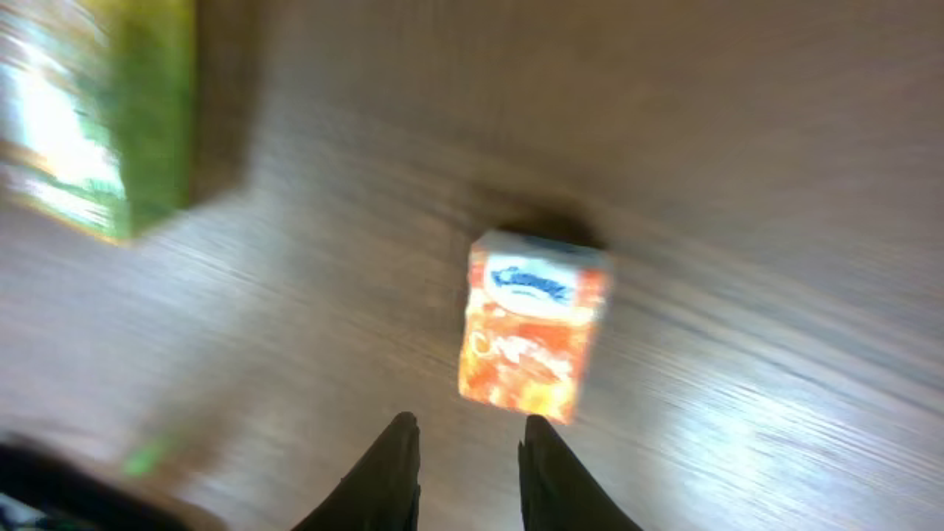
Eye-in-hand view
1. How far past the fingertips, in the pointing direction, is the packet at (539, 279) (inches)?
2.8 in
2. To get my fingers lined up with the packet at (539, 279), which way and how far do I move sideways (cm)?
2.3 cm right
